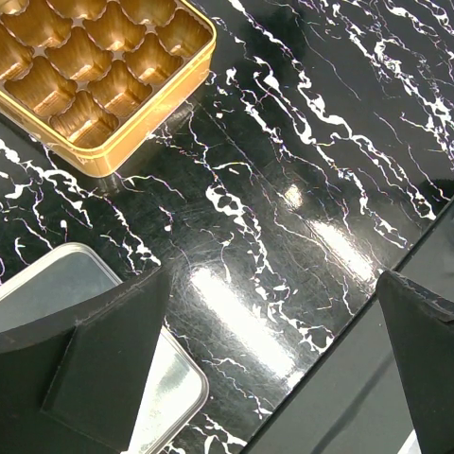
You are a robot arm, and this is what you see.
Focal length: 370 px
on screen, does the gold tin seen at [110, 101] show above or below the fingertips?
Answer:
Above
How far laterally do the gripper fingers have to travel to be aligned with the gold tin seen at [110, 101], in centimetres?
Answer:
15.9 cm left
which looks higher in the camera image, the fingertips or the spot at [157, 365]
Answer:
The fingertips
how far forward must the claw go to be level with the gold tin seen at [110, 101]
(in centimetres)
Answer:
Around 23.5 cm
